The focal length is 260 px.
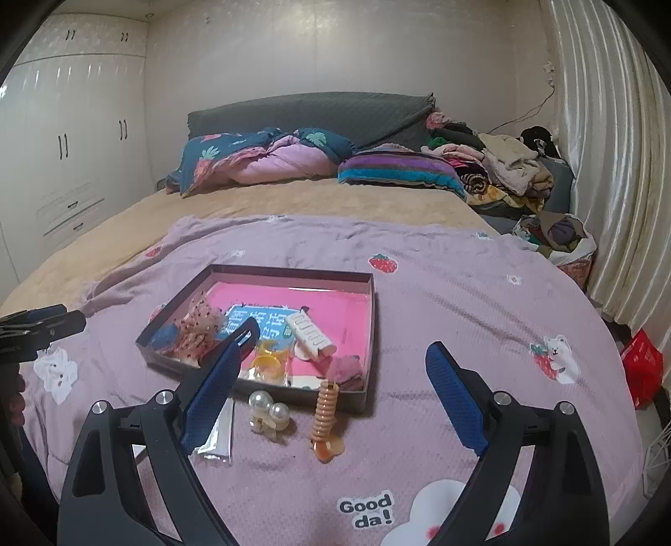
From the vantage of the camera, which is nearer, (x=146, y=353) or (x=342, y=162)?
(x=146, y=353)

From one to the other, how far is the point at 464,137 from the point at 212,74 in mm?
2311

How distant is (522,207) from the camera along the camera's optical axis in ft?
4.346

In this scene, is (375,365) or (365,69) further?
(365,69)

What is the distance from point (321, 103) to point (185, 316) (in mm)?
2025

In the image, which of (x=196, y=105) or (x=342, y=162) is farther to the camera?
(x=196, y=105)

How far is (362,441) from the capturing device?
0.692ft

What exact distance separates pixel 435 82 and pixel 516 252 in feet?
6.403

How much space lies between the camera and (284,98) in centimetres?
178.8

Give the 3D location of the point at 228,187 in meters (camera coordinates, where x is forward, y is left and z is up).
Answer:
(1.285, 0.582, 0.490)

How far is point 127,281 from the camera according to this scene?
418 millimetres

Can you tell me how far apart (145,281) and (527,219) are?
1855mm

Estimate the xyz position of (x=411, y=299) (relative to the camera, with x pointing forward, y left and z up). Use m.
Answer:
(0.397, -0.124, -0.037)

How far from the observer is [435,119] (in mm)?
1609

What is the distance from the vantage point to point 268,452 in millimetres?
200

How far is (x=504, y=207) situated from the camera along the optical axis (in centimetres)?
135.6

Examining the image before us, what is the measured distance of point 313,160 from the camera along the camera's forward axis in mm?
1257
